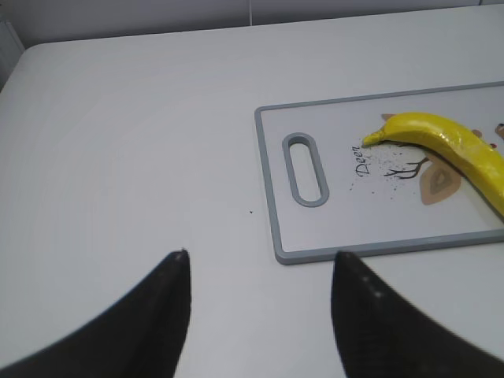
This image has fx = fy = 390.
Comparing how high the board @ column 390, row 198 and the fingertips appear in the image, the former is higher.
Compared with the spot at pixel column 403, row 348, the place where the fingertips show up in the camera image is higher.
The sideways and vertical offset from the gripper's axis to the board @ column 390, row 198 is 6 inches right and 4 inches down.
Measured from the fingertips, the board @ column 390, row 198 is 13 inches away.
